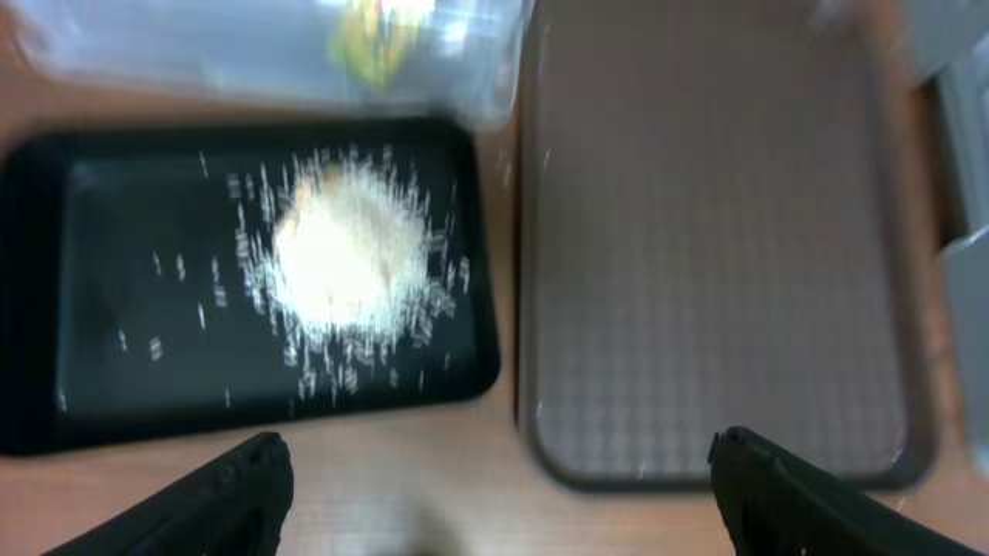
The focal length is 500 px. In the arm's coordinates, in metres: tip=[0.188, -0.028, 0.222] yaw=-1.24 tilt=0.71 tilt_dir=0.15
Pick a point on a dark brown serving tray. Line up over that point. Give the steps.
Dark brown serving tray: pixel (719, 314)
Going straight down, the gripper lands at: (440, 418)
Error right in the picture: about 0.195 m
Error up in the picture: about 0.072 m
Picture right, in the arm's axes = (cos(yaw), sin(yaw)) = (cos(-1.24), sin(-1.24)) = (0.325, -0.946)
Picture up, in the arm's axes = (-sin(yaw), cos(yaw)) = (0.946, 0.325)
Move = error right * picture right + error up * picture up = 0.195 * (0.325, -0.946) + 0.072 * (0.946, 0.325) = (0.131, -0.161) m
Goal = tip + move = (0.188, -0.028) + (0.131, -0.161) = (0.319, -0.189) m
Length of the move = sqrt(0.131^2 + (-0.161)^2) = 0.208 m
Lined up to begin with (within 0.02 m)? 0.208 >= 0.02, so no
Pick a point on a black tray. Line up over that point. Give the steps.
Black tray: pixel (115, 195)
Going straight down, the gripper lands at: (440, 418)
Error right in the picture: about -0.211 m
Error up in the picture: about 0.137 m
Picture right, in the arm's axes = (cos(yaw), sin(yaw)) = (cos(-1.24), sin(-1.24)) = (0.325, -0.946)
Picture up, in the arm's axes = (-sin(yaw), cos(yaw)) = (0.946, 0.325)
Move = error right * picture right + error up * picture up = -0.211 * (0.325, -0.946) + 0.137 * (0.946, 0.325) = (0.061, 0.244) m
Goal = tip + move = (0.188, -0.028) + (0.061, 0.244) = (0.249, 0.216) m
Length of the move = sqrt(0.061^2 + 0.244^2) = 0.252 m
Lined up to begin with (within 0.02 m)? 0.252 >= 0.02, so no
